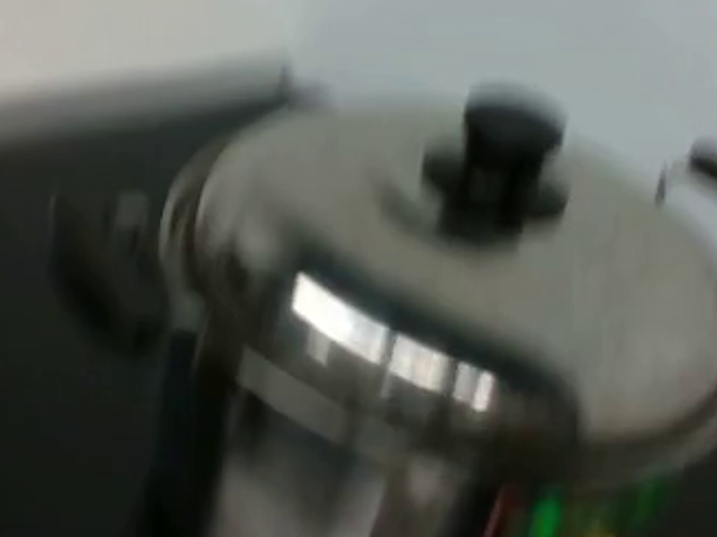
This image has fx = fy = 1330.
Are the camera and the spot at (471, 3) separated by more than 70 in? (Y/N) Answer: N
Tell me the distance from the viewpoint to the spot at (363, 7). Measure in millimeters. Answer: 880
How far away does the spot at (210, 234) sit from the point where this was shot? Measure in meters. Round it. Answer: 0.47
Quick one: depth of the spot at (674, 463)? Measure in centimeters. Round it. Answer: 45
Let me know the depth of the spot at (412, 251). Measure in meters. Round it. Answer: 0.46
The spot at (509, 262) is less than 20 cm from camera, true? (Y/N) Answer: N
